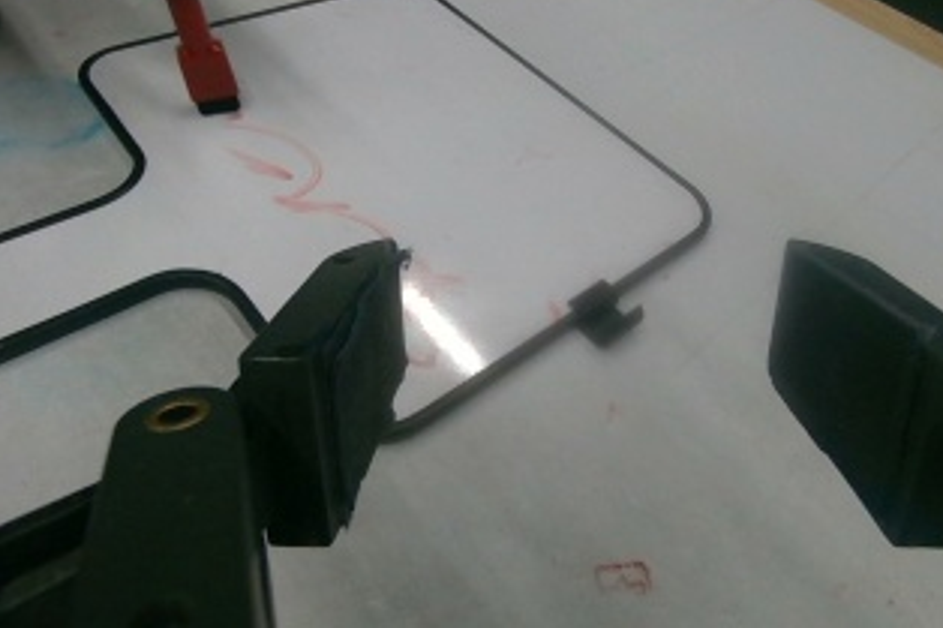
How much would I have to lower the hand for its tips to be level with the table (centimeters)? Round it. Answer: The tips are 7 centimetres up.
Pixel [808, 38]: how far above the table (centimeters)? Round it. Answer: Its height is 0 centimetres.
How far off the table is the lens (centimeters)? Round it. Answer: It's 16 centimetres up.
